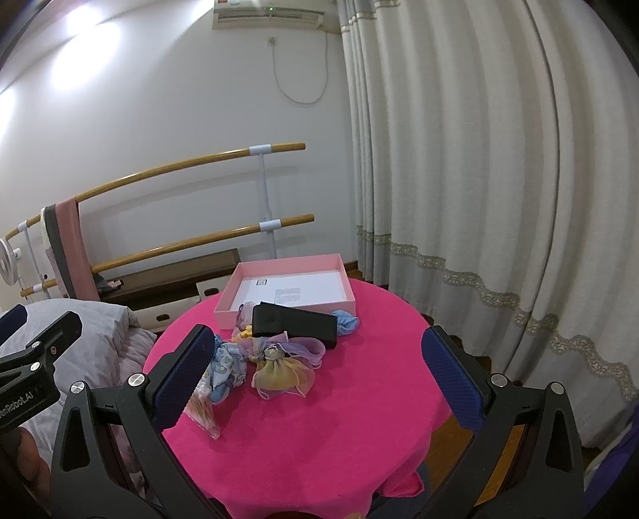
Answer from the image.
The range from the camera to the light blue scrunchie @ 345,321 is 45.0 cm.
Relative to the camera, pixel 308,124 sits at a depth of 159.1 cm.
The distance between the camera and the yellow-and-lilac chiffon bow @ 280,367 comes out to 33.8 cm.
The additional distance from the camera to pixel 507,260, beyond pixel 264,343, is 49.2 cm.
From the camera's viewpoint, the farther of pixel 290,150 and pixel 364,174 is pixel 364,174.
The camera is separated from pixel 227,388 by 32.0 cm.
The distance between the lens and pixel 279,357 is 35.1 cm.
